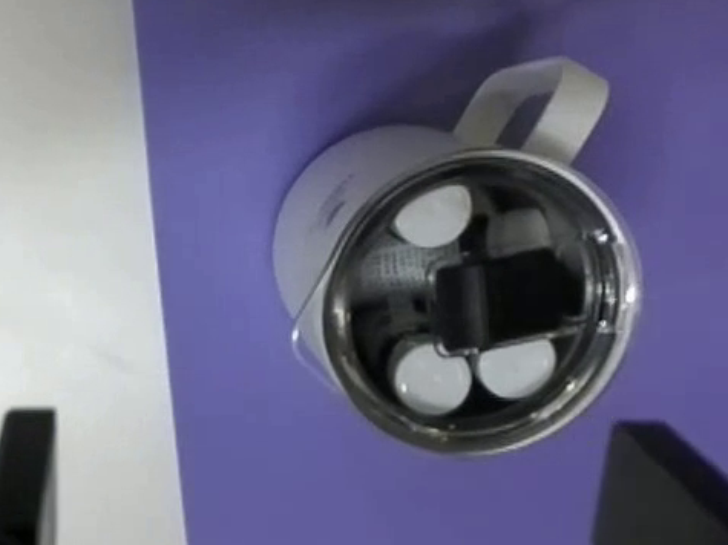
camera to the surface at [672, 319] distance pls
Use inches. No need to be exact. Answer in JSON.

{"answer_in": 17}

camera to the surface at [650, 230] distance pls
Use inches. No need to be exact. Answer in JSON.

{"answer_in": 17}

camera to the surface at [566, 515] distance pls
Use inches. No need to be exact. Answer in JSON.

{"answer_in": 18}

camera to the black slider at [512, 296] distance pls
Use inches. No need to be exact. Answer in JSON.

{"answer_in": 13}

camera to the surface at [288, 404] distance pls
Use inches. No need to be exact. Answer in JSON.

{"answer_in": 16}

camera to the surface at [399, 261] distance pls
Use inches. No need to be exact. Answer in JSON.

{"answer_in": 13}

